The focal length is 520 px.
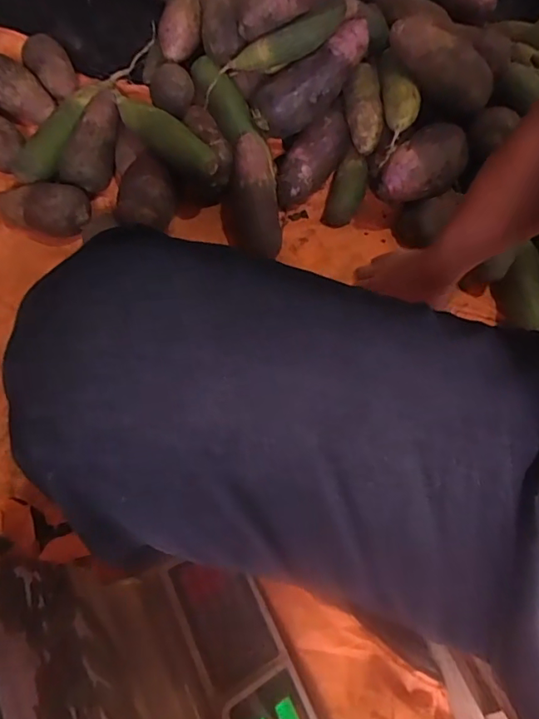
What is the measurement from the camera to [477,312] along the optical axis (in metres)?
0.71

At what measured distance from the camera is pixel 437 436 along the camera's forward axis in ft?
0.83

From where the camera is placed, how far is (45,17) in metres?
0.96

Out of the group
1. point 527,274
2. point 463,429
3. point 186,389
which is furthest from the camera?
point 527,274

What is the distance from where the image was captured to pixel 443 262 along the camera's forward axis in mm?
499

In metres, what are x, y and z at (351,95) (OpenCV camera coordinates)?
(0.119, -0.383, 0.733)

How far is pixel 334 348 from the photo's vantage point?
0.770ft

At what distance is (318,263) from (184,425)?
0.57 meters

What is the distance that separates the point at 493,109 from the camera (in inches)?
27.57

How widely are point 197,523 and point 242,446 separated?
0.151ft

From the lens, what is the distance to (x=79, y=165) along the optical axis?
0.71m

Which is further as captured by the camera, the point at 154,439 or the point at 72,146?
the point at 72,146

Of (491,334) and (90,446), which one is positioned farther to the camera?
(491,334)

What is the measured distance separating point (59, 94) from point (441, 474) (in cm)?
83.0

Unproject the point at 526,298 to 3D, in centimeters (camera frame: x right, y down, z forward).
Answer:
(34.0, -8.2, 68.8)

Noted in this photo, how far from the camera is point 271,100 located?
695 millimetres

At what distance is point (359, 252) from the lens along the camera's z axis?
2.461 ft

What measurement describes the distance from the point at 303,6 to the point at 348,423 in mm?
647

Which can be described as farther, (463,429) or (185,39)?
(185,39)

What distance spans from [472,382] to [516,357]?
50 mm

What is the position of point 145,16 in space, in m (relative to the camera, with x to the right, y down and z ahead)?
(-0.249, -0.693, 1.007)

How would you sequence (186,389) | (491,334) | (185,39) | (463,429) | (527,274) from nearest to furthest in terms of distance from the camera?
(186,389), (463,429), (491,334), (527,274), (185,39)

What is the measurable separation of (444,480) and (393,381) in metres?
0.06
